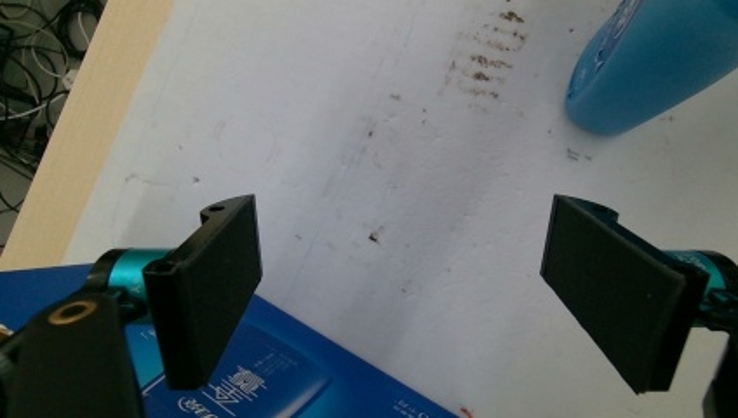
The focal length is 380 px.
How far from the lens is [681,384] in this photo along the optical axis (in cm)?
23.0

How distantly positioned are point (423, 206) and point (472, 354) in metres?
0.11

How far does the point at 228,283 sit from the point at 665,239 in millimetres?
264

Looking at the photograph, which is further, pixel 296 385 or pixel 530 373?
pixel 530 373

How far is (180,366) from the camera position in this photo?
72mm

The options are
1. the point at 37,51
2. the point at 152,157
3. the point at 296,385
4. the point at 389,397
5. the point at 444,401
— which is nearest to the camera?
the point at 296,385

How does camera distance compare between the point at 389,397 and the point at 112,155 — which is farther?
the point at 112,155

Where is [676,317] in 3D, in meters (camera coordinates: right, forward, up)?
(0.053, 0.065, -0.019)

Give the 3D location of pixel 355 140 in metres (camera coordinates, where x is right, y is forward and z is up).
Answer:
(-0.010, 0.281, 0.051)

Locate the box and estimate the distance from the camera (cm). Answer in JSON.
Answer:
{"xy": [288, 384], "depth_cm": 20.2}

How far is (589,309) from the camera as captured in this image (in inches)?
3.46

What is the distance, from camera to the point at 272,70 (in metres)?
0.30

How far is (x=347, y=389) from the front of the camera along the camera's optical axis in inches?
8.87

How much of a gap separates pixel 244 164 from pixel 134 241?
0.396 feet

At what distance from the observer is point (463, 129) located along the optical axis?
0.26 metres

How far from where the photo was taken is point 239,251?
9.3cm

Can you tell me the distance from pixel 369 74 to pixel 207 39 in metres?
0.14

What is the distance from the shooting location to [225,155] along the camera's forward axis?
0.30 metres
